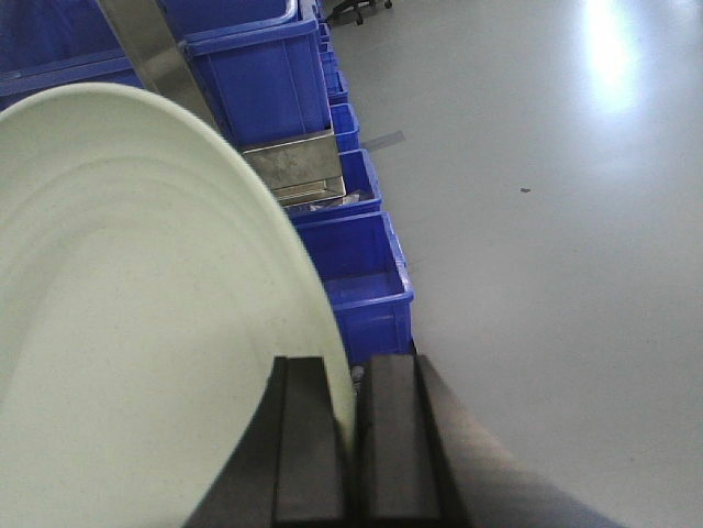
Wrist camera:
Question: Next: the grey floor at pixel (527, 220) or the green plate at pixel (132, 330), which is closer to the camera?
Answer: green plate

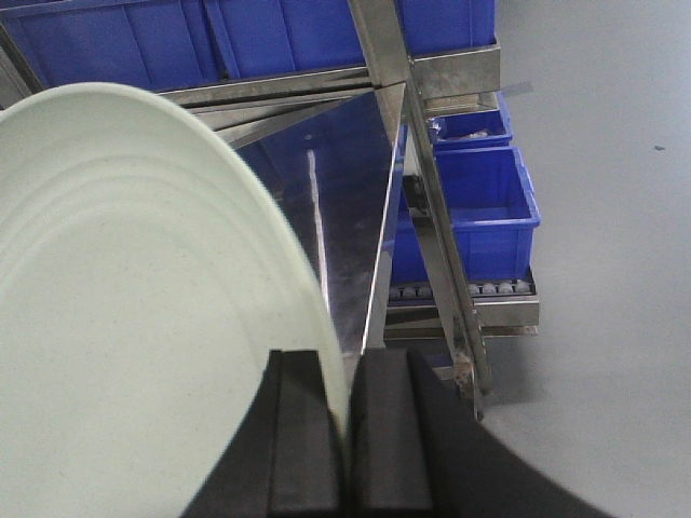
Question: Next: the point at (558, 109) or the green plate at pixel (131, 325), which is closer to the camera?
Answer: green plate at pixel (131, 325)

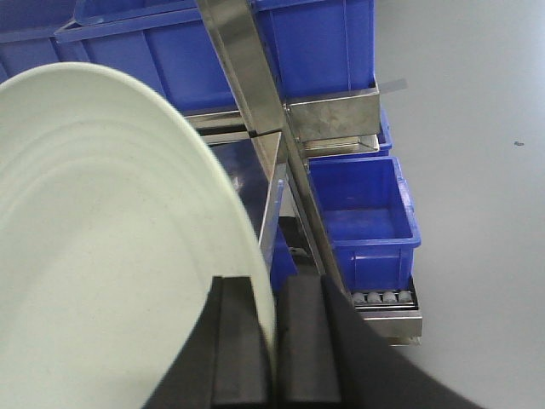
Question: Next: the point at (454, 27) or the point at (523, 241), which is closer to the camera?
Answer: point at (523, 241)

